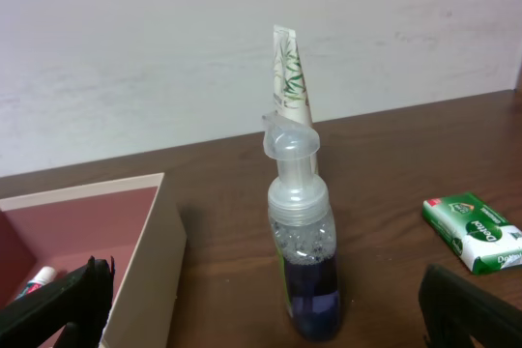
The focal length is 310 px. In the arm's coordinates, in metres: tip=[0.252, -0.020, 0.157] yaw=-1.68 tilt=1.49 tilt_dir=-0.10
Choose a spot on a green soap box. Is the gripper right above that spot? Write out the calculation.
Green soap box: at (492, 246)
Where the gripper would land: below the image
Gap right in the image: about 0.174 m
Gap up in the image: about 0.141 m
Image right, in the arm's axes = (cos(yaw), sin(yaw)) = (cos(-1.68), sin(-1.68)) = (-0.109, -0.994)
Image up, in the arm's axes = (-sin(yaw), cos(yaw)) = (0.994, -0.109)
Move = gap right * image right + gap up * image up = 0.174 * (-0.109, -0.994) + 0.141 * (0.994, -0.109) = (0.121, -0.188) m
New position = tip + move = (0.252, -0.020) + (0.121, -0.188) = (0.373, -0.208) m
Length of the move = sqrt(0.121^2 + (-0.188)^2) = 0.224 m
Lined up (within 0.02 m)? 0.224 >= 0.02, so no
